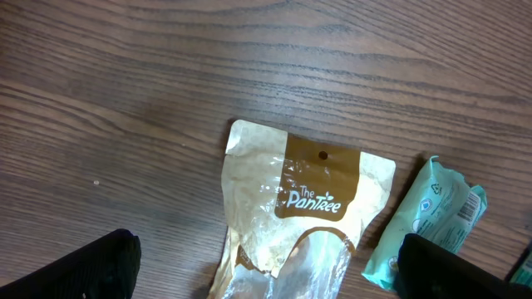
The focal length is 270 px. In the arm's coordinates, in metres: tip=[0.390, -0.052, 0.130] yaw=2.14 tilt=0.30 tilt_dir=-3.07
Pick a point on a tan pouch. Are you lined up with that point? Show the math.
Tan pouch: at (305, 187)
Where the gripper would land: (244, 168)
Offset right in the picture ≈ 0.046 m
Offset up in the picture ≈ -0.016 m
Picture right, in the arm's axes = (cos(yaw), sin(yaw)) = (cos(2.14), sin(2.14)) = (-0.539, 0.842)
Picture up, in the arm's axes = (-sin(yaw), cos(yaw)) = (-0.842, -0.539)
Move = offset right · picture right + offset up · picture up = 0.046 · (-0.539, 0.842) + (-0.016) · (-0.842, -0.539) = (-0.011, 0.047) m
Goal = tip + move = (0.390, -0.052) + (-0.011, 0.047) = (0.379, -0.005) m
Length of the move = √((-0.011)² + 0.047²) = 0.048 m
Lined up (within 0.02 m)? 0.048 ≥ 0.02, so no
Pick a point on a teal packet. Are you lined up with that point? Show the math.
Teal packet: at (442, 208)
Where the gripper would land: (244, 168)
Offset right in the picture ≈ 0.172 m
Offset up in the picture ≈ -0.043 m
Picture right, in the arm's axes = (cos(yaw), sin(yaw)) = (cos(2.14), sin(2.14)) = (-0.539, 0.842)
Picture up, in the arm's axes = (-sin(yaw), cos(yaw)) = (-0.842, -0.539)
Move = offset right · picture right + offset up · picture up = 0.172 · (-0.539, 0.842) + (-0.043) · (-0.842, -0.539) = (-0.057, 0.168) m
Goal = tip + move = (0.390, -0.052) + (-0.057, 0.168) = (0.333, 0.116) m
Length of the move = √((-0.057)² + 0.168²) = 0.177 m
Lined up (within 0.02 m)? 0.177 ≥ 0.02, so no
